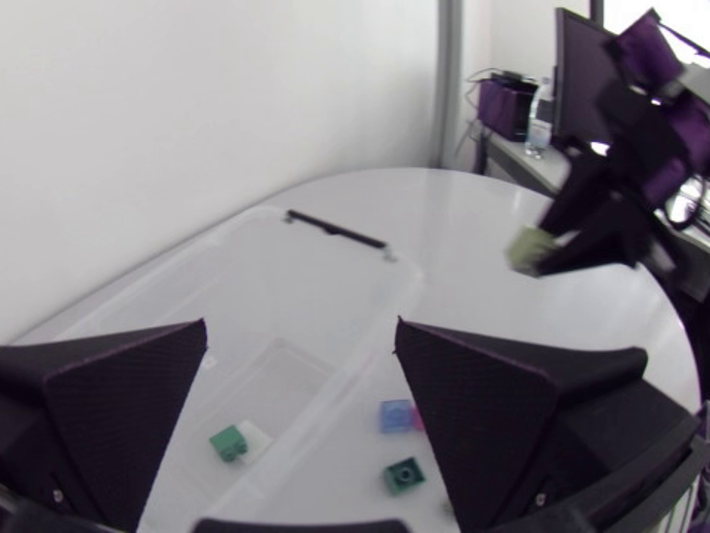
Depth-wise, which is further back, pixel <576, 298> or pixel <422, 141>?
pixel <422, 141>
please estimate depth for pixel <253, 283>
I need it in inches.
14.0
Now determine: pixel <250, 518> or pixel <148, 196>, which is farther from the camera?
pixel <148, 196>
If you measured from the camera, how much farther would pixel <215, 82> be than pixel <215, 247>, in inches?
7.5
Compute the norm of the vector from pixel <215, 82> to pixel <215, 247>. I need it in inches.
14.9
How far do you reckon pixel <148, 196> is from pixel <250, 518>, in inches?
20.0
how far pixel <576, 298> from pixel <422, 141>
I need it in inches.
37.3
